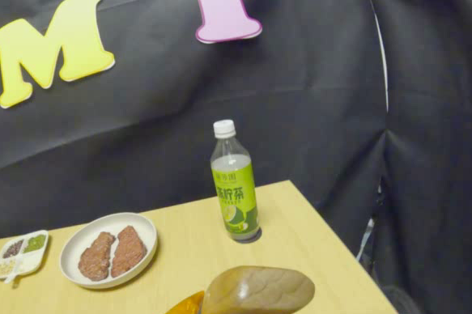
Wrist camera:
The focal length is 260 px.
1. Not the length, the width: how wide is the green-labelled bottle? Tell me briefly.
Just about 6 centimetres.
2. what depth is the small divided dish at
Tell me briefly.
Roughly 47 centimetres.
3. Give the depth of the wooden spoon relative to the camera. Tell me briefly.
Its depth is about 8 centimetres.
